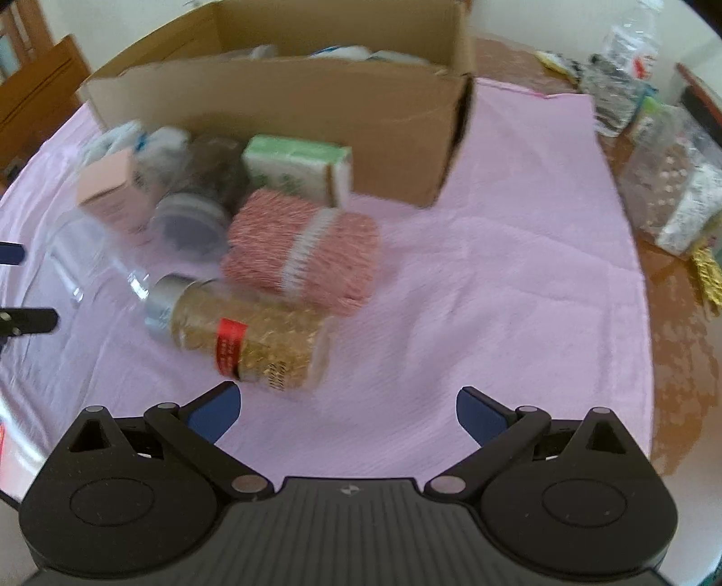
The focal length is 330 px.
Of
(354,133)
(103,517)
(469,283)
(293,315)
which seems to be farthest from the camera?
(469,283)

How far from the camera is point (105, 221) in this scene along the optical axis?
16.7 cm

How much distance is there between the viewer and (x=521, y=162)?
0.803ft

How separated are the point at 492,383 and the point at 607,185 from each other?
0.253 meters

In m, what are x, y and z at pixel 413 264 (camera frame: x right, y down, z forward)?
(0.038, -0.027, 0.199)

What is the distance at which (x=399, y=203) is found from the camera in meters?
0.220

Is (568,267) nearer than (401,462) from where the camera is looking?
No

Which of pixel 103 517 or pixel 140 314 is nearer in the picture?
pixel 103 517

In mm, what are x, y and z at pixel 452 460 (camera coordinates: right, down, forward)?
(51, 75, 150)

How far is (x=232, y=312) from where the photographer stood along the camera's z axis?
0.467 feet

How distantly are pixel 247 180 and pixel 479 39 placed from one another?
523 mm

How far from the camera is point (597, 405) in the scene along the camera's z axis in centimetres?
15.8

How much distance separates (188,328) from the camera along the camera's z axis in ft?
0.449

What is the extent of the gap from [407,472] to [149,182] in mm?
219

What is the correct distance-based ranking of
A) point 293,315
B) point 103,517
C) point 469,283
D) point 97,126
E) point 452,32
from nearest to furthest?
point 103,517
point 293,315
point 469,283
point 452,32
point 97,126

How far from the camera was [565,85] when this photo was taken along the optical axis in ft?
1.144

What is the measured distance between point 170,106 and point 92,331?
0.162 metres

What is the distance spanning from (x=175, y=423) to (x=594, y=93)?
49.0cm

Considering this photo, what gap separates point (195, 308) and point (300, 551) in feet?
0.411

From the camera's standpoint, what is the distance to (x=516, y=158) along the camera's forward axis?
0.247 metres

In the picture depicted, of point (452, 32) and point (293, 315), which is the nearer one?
point (293, 315)

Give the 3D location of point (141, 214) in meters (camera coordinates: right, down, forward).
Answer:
(-0.128, -0.059, 0.172)

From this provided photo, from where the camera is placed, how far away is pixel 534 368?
17.0 centimetres
